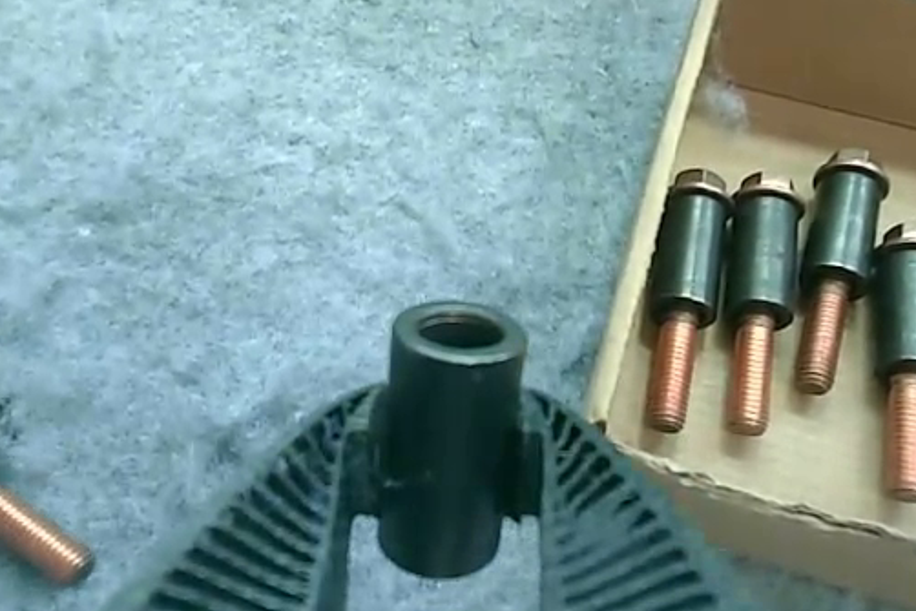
Question: Width of the black sleeve please. Report lengths in metres.
Answer: 0.022 metres

Question: how long the black sleeve is (metres)?
Answer: 0.040 metres

Question: Camera distance of the box (metres)?
Answer: 0.245 metres

Question: the depth at the black sleeve (metres)?
Answer: 0.115 metres

